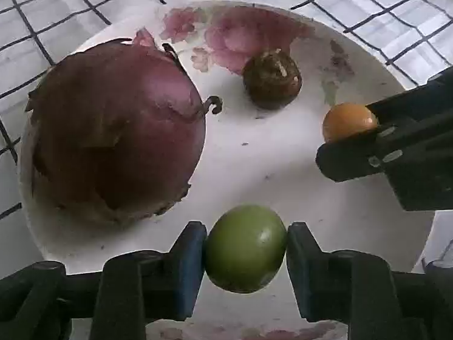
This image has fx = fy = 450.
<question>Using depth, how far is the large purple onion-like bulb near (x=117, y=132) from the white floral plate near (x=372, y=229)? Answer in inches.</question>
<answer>Around 5.0 inches.</answer>
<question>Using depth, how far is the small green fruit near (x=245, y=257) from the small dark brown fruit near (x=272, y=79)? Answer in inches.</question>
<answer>Around 5.0 inches.</answer>
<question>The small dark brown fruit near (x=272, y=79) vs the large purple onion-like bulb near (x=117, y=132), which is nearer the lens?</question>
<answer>The large purple onion-like bulb.</answer>
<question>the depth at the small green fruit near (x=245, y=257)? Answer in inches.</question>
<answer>Around 5.3 inches.</answer>
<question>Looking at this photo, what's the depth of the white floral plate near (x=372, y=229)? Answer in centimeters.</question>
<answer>Around 20.6 centimeters.</answer>
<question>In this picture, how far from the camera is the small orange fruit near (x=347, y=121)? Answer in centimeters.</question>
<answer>Around 19.8 centimeters.</answer>
